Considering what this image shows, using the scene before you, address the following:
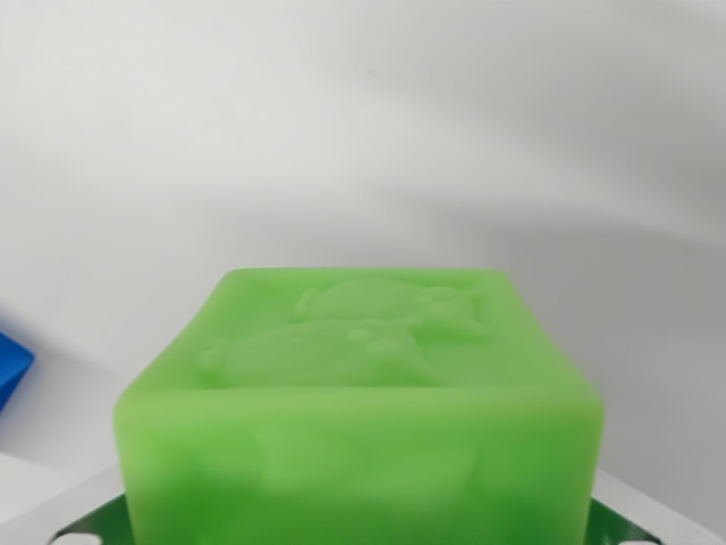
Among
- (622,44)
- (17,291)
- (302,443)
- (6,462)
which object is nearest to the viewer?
(302,443)

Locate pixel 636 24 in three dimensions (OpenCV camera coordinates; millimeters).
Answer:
(88, -83, 193)

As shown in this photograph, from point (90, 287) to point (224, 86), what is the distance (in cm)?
9.1

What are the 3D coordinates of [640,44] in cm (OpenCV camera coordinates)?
(9.0, -7.7, 19.5)

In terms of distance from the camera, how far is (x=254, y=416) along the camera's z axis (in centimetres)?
6.8

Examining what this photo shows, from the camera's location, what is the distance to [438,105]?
0.200 metres

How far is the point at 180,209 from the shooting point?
210 millimetres

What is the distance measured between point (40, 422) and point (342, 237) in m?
0.145

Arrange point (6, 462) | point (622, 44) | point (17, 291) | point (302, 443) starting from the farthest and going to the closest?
point (6, 462), point (17, 291), point (622, 44), point (302, 443)

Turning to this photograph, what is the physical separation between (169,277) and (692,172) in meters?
0.195

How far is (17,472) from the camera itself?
241mm

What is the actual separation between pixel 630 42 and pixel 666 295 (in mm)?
93

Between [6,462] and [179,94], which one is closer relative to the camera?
[179,94]

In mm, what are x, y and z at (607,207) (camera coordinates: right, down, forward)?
(86, -24, 210)

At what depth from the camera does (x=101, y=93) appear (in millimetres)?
199

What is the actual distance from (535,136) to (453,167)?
0.100 feet

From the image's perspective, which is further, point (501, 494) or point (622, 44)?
point (622, 44)

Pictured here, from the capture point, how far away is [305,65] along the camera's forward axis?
19.6 centimetres

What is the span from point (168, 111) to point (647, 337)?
196mm

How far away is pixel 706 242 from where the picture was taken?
0.701 feet

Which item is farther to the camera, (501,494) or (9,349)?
(9,349)

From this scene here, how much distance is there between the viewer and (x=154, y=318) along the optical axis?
0.727 ft

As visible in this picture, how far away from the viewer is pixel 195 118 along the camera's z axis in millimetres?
201
